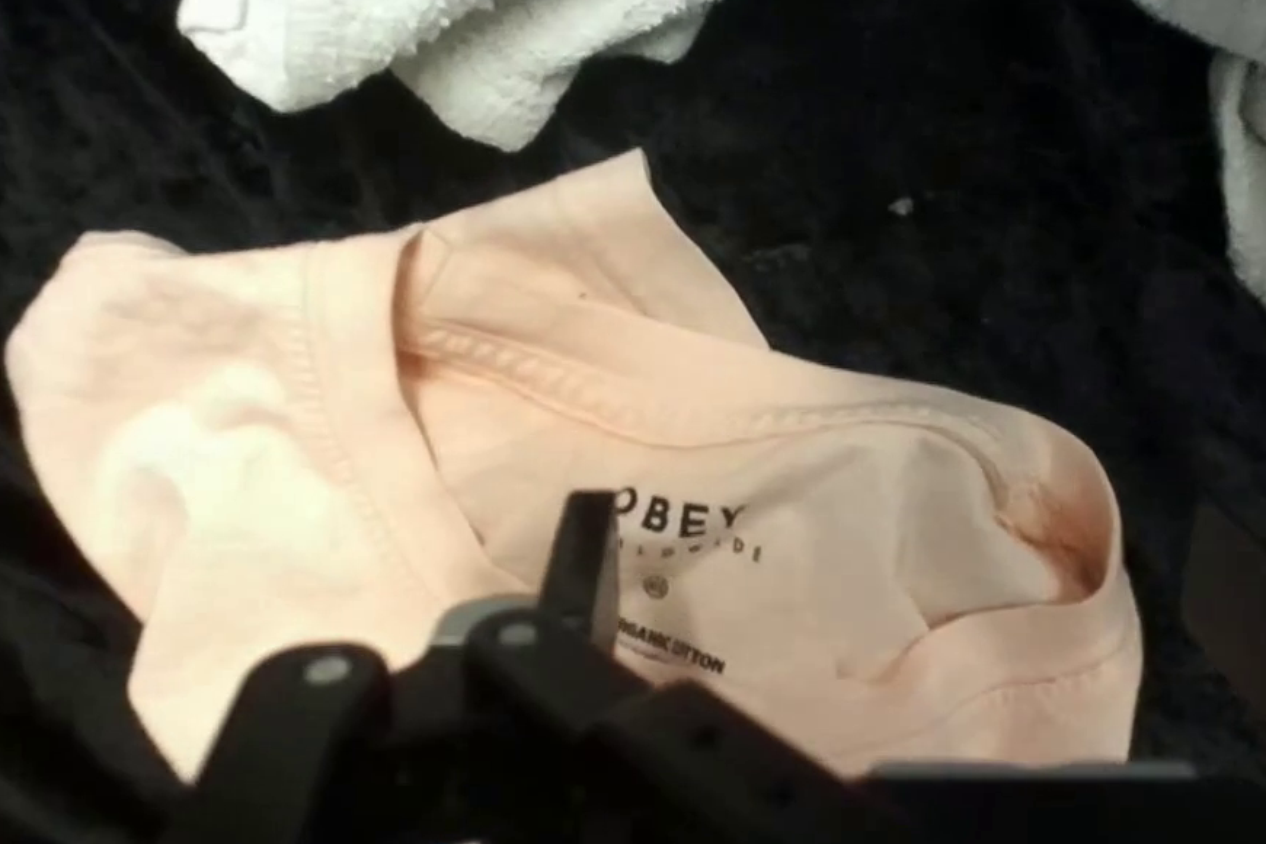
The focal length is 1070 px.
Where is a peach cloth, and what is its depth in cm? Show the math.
Location: (323, 411)
Edge pixels: (35, 469), (1095, 460)
Span in the image = √((1095 - 35)² + (469 - 460)²) = 1060 px
Physical span ≈ 21.5 cm
Depth = focal length · physical span / span in the image = 1070 · 21.5 / 1060 = 21.7 cm
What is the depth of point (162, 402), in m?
0.21
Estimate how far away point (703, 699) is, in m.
0.10
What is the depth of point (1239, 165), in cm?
21.6
